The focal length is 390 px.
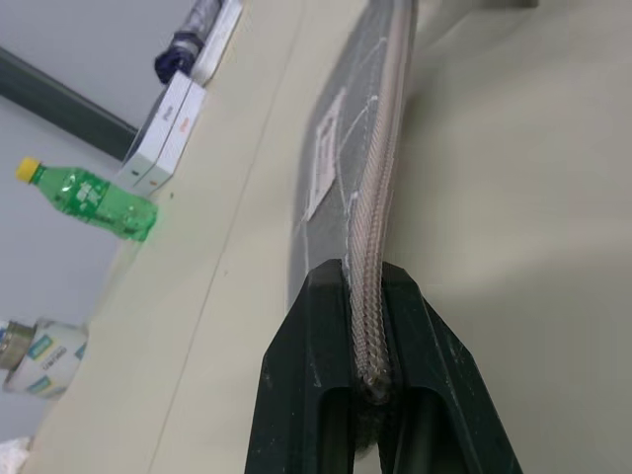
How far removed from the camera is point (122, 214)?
0.487 meters

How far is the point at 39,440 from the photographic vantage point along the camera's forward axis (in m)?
0.477

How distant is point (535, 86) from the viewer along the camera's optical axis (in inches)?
5.73

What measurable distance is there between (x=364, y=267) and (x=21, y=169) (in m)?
0.514

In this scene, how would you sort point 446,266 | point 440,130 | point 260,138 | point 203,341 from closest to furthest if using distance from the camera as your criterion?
point 446,266, point 440,130, point 203,341, point 260,138

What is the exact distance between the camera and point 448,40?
0.201 meters

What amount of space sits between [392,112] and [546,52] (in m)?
0.094

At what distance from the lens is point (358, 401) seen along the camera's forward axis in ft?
0.204

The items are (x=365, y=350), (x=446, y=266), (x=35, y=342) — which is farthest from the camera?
(x=35, y=342)

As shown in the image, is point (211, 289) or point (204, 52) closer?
point (211, 289)

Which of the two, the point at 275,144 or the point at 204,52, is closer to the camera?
the point at 275,144

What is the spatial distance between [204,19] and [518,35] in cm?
63.7

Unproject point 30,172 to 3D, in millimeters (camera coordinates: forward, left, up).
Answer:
(447, 327, 76)

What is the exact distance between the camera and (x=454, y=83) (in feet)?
0.600

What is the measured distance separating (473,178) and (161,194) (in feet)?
1.600

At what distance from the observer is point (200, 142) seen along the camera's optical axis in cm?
51.7

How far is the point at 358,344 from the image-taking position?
0.066m

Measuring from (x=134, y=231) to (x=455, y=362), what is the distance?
0.506m

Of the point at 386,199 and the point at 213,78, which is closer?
the point at 386,199

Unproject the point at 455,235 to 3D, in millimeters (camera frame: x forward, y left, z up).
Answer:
(143, -51, 1)

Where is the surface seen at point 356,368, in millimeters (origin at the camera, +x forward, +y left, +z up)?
(64, -7, -21)

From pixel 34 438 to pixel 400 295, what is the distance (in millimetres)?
611

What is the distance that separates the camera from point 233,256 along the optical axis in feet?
0.971
